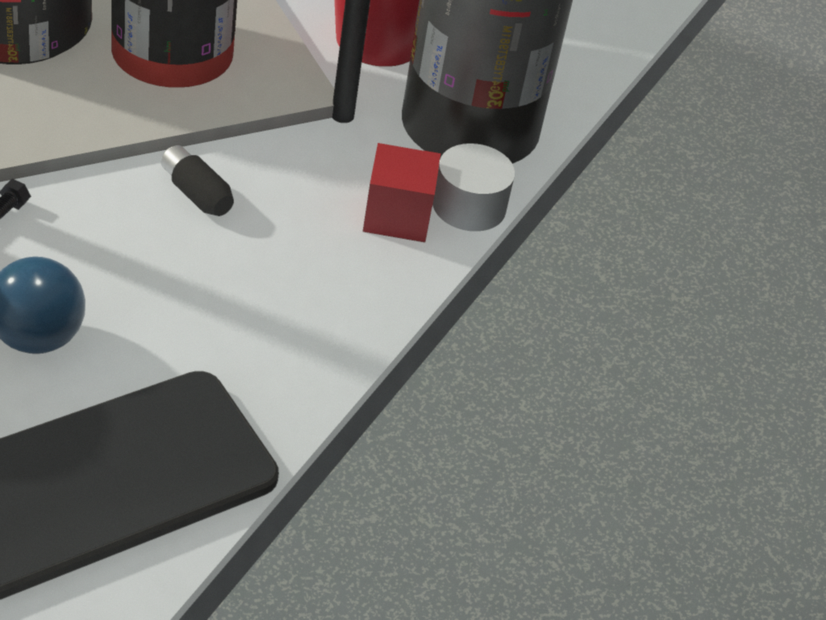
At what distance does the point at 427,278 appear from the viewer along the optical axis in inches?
31.67

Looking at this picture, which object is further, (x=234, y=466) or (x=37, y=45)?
(x=37, y=45)

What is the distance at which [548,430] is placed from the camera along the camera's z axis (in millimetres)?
1638

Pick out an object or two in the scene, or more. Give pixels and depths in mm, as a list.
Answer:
- ball (39, 305): 707 mm
- cube (401, 192): 801 mm

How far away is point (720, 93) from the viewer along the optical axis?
207.4 cm

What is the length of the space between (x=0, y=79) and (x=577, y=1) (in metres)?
0.346

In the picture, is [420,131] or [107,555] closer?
[107,555]

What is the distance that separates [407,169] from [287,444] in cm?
16.5

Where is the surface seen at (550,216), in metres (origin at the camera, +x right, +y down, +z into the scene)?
(0.155, -0.105, 1.865)

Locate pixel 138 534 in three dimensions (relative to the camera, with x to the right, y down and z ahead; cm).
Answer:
(-11.1, 9.0, 66.6)

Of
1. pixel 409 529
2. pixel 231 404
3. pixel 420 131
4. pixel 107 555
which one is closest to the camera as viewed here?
pixel 107 555

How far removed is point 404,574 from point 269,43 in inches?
27.75

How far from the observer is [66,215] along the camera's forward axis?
2.630 ft

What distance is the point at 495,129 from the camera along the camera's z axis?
0.851 metres

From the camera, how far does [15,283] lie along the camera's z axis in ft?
2.326

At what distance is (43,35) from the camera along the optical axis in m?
0.851

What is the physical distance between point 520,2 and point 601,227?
1082 millimetres

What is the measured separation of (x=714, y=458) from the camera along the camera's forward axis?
5.383ft
